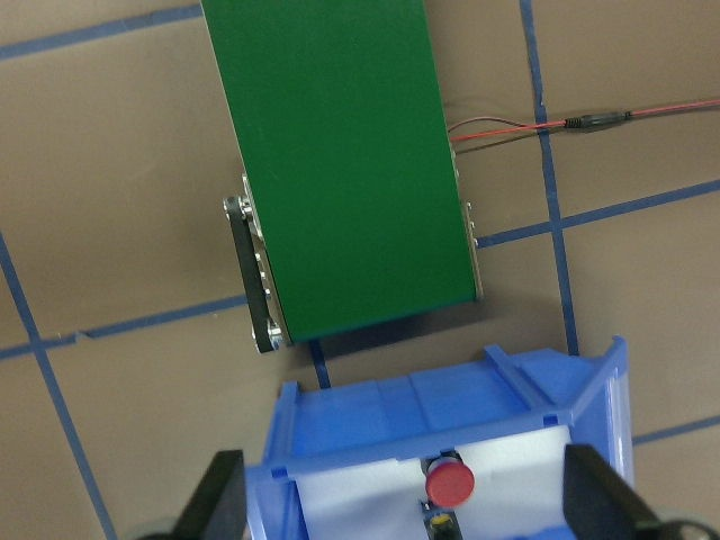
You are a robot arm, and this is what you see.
Q: What side-to-side motion aligns the claw with the blue bin located at (x=401, y=421) in cm? Reply in plain English.
A: From here, 1.7 centimeters right.
Q: What's the forward offset of the blue bin located at (x=401, y=421) from the fingertips along the tool axis in cm? Reply in plain English.
A: 23.2 centimeters more.
